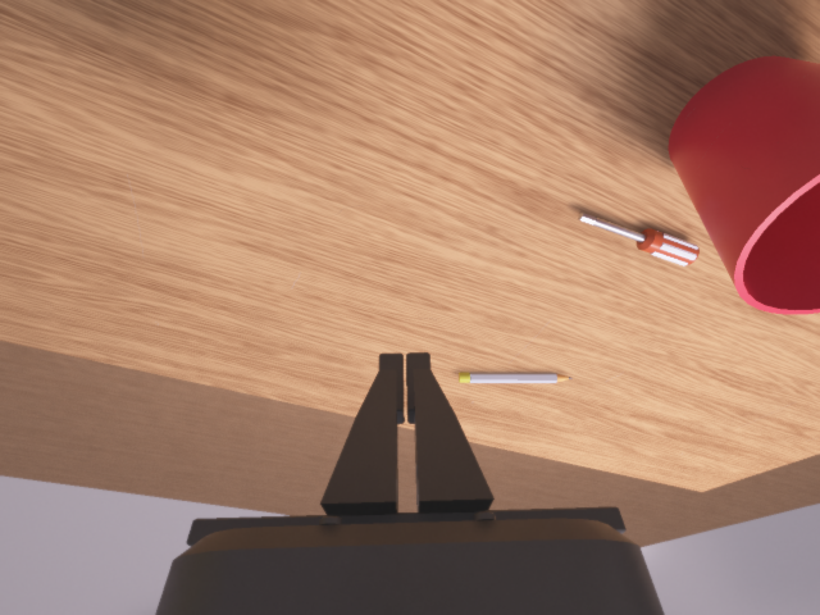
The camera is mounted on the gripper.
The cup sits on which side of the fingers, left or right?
Right
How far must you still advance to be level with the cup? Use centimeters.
5.8 centimetres
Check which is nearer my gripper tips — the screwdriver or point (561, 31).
Point (561, 31)
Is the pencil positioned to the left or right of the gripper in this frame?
Right
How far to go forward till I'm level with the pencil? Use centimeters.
12.6 centimetres
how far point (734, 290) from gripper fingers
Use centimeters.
30.6 centimetres
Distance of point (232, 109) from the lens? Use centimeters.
21.2 centimetres
